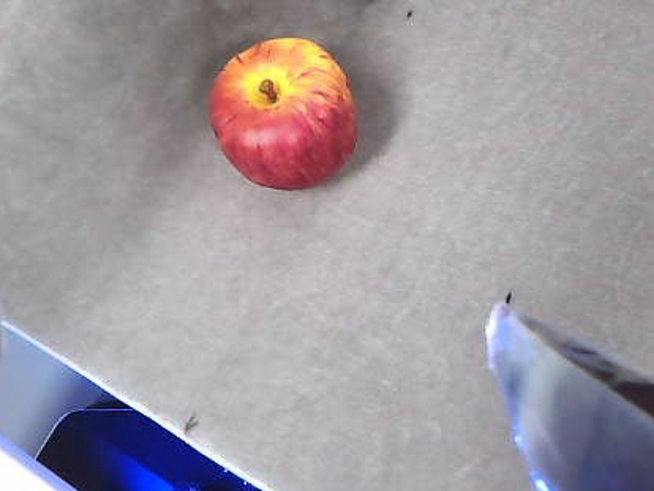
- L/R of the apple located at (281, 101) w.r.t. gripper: right
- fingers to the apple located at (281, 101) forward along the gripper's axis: 0.203 metres
